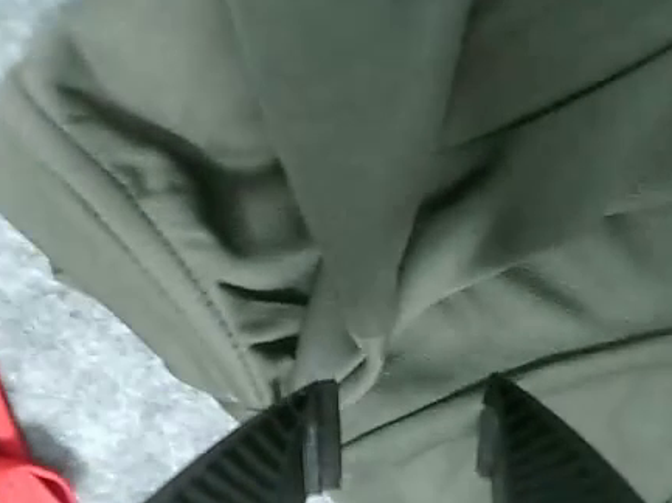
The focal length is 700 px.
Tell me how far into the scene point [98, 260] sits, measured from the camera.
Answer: 16.9 centimetres
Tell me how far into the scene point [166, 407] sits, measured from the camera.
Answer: 19.0 centimetres
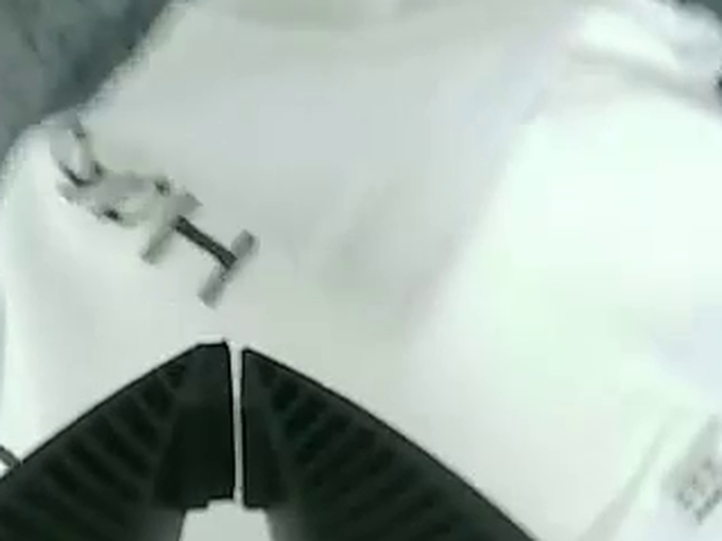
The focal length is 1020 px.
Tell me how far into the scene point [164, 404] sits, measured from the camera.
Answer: 12.0 centimetres
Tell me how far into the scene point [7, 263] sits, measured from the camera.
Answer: 20.2 centimetres
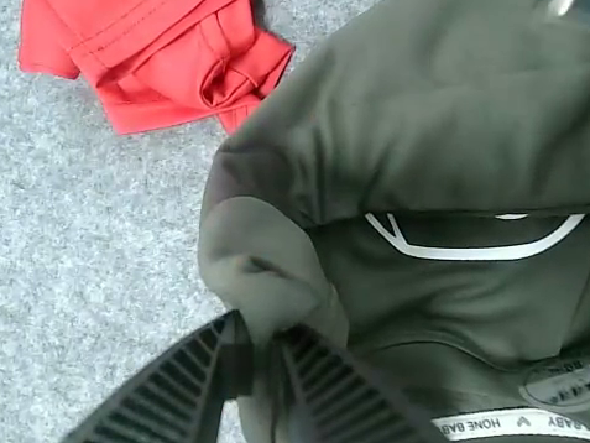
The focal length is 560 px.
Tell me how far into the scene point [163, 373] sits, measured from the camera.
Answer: 10.4 centimetres
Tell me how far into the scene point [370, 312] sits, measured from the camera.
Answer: 21.9 centimetres
